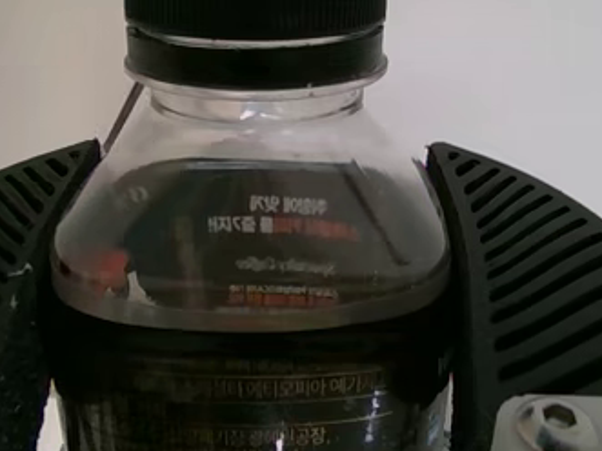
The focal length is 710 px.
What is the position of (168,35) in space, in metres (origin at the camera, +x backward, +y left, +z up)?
(-0.093, 0.018, 0.025)

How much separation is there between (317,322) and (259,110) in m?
0.03

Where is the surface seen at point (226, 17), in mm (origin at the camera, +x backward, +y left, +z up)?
(-89, 10, 27)

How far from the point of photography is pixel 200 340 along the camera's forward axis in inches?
3.37

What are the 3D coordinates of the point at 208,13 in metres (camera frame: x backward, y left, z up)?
(-0.090, 0.012, 0.027)

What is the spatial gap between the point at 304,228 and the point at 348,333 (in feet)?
0.05

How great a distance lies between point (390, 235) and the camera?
0.10 m

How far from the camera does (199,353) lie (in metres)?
0.09

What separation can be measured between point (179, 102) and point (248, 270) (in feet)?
0.09

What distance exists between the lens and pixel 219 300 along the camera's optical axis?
87mm

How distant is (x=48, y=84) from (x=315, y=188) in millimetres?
470

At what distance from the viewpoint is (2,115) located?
47.5 centimetres

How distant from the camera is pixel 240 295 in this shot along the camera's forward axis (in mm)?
87

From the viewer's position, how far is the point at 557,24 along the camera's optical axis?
0.64 metres

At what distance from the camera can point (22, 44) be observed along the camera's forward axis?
1.513 ft

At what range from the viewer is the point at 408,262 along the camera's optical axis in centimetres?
9.4

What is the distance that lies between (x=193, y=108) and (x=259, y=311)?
0.03m

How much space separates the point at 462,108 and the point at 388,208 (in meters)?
0.70
